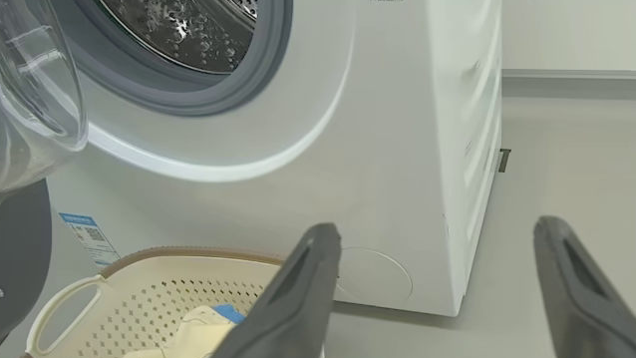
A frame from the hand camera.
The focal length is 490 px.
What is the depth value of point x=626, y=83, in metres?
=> 1.032 m
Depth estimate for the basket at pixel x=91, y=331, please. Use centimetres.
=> 64.8 cm
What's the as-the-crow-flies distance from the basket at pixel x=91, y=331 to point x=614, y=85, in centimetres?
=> 108.6 cm
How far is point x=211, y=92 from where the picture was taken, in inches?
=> 22.2 in
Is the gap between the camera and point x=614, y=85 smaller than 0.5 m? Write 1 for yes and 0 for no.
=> 0
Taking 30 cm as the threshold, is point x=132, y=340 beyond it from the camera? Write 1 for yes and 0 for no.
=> 1
